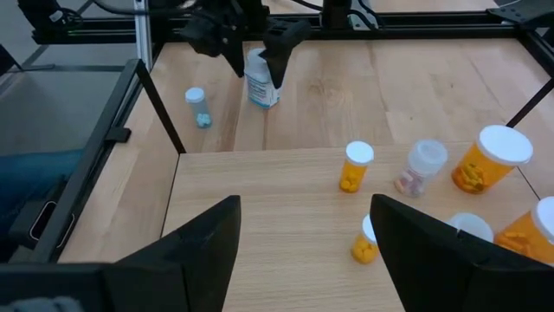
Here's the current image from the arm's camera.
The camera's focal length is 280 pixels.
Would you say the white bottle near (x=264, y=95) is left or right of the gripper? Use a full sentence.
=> From the hand's current position, the white bottle near (x=264, y=95) is to the left.
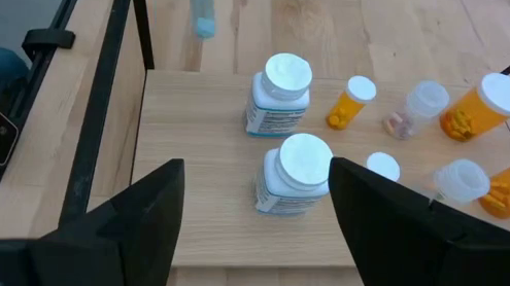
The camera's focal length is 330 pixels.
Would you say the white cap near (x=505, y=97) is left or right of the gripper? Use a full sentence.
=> From the hand's current position, the white cap near (x=505, y=97) is to the right.
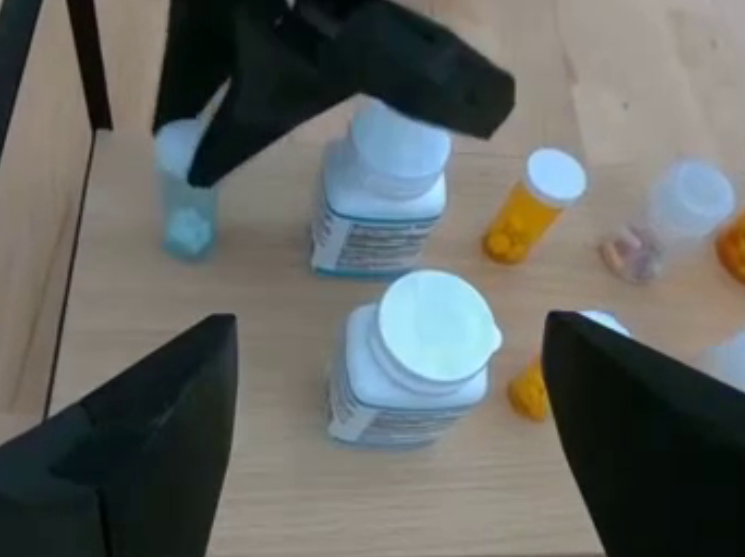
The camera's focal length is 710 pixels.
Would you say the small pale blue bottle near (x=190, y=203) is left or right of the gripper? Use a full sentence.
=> From the hand's current position, the small pale blue bottle near (x=190, y=203) is to the left.
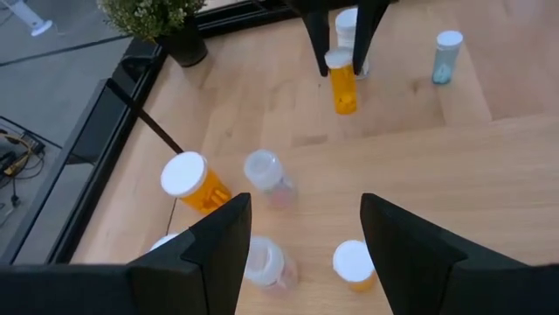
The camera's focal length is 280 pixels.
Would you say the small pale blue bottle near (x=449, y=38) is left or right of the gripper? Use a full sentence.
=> From the hand's current position, the small pale blue bottle near (x=449, y=38) is to the right.
